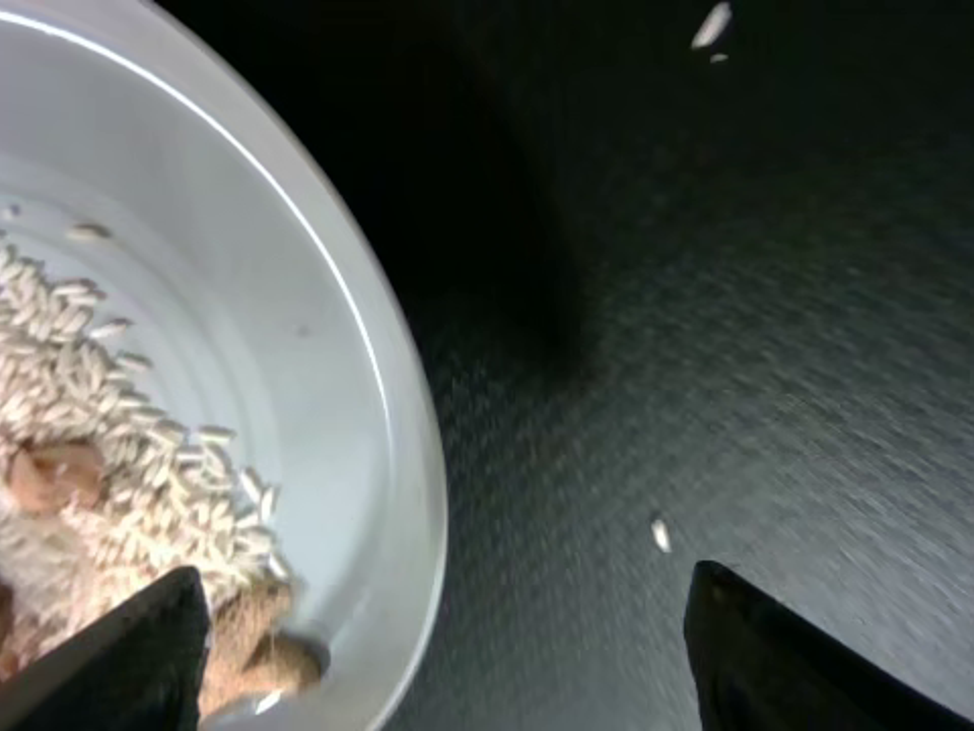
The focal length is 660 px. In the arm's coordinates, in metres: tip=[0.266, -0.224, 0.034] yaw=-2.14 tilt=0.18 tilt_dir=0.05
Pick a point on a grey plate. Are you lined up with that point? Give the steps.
Grey plate: pixel (55, 108)
Where the gripper would land: (469, 478)
Gap right in the picture: about -0.074 m
Gap up in the picture: about 0.069 m
Picture right, in the arm's axes = (cos(yaw), sin(yaw)) = (cos(-2.14), sin(-2.14)) = (-0.539, -0.842)
Picture up, in the arm's axes = (-sin(yaw), cos(yaw)) = (0.842, -0.539)
Move = gap right * picture right + gap up * picture up = -0.074 * (-0.539, -0.842) + 0.069 * (0.842, -0.539) = (0.098, 0.025) m
Target = tip + move = (0.266, -0.224) + (0.098, 0.025) = (0.364, -0.199) m
Length of the move = sqrt(0.098^2 + 0.025^2) = 0.101 m
Lined up (within 0.02 m)? 0.101 >= 0.02, so no
